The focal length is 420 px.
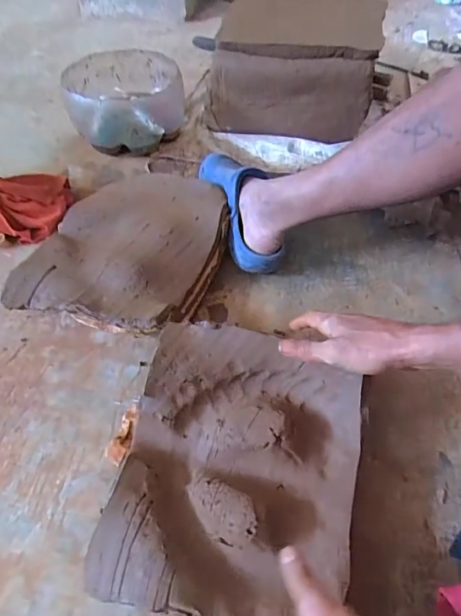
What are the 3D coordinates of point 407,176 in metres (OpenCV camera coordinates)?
(0.202, -0.151, 0.476)

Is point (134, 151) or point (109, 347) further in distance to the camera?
point (134, 151)

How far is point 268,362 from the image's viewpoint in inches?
20.00

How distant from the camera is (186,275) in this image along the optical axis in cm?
61.2

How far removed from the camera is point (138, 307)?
57.5cm

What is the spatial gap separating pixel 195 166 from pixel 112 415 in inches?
21.40

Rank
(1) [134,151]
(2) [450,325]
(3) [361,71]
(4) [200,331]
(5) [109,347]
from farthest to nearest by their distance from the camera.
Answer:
(1) [134,151]
(3) [361,71]
(5) [109,347]
(4) [200,331]
(2) [450,325]

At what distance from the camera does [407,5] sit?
127.5 centimetres

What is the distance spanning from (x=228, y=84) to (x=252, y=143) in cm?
12.2

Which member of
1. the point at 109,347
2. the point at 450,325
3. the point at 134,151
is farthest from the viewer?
the point at 134,151

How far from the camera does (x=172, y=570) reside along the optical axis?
388 millimetres

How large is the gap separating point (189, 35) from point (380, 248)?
38.99 inches

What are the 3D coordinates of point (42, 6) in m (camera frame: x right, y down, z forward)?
(-0.608, -0.972, 1.346)

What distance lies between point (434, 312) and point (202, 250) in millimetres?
369

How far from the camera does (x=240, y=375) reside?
0.509 m

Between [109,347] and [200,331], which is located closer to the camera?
[200,331]

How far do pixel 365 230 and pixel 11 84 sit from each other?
3.171ft

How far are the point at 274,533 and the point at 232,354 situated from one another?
19.6 centimetres

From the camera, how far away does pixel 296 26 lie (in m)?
0.990

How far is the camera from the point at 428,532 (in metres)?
0.460

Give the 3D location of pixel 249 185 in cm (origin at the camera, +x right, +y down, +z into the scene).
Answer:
(3.0, -19.4, 65.9)

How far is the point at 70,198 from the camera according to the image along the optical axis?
2.543 ft
